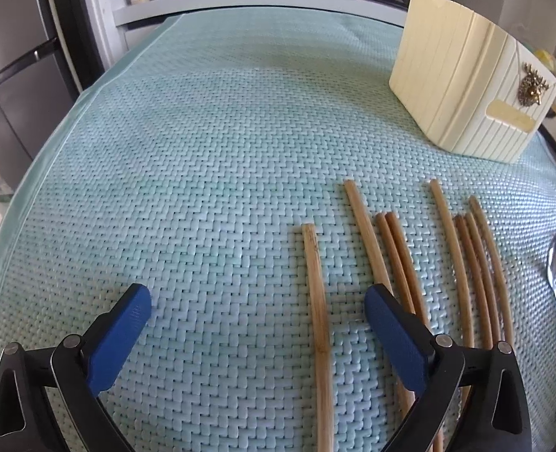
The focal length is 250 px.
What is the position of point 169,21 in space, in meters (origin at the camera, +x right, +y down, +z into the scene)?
(-0.235, -0.462, 0.391)

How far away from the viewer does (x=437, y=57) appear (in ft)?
0.474

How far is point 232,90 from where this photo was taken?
0.205 metres

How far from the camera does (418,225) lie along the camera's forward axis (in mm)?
140

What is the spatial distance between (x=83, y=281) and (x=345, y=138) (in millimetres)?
196

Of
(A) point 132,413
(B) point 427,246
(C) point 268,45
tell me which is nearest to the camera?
(A) point 132,413

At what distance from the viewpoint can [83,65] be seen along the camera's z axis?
42.7cm

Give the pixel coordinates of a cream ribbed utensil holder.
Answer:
(463, 95)

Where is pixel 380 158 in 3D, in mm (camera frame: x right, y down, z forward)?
(74, -48, 168)

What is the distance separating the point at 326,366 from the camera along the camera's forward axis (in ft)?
0.314

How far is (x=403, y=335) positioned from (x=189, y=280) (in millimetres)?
96

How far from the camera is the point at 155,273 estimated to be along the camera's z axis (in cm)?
11.4

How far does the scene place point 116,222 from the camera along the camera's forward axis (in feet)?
0.416

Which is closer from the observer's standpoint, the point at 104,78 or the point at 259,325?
the point at 259,325

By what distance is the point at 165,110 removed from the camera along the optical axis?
0.614 feet

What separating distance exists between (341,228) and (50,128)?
39.37 inches

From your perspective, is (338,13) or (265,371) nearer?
(265,371)

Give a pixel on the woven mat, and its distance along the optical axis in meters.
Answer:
(198,148), 0.160 meters

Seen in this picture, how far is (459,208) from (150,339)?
207 mm
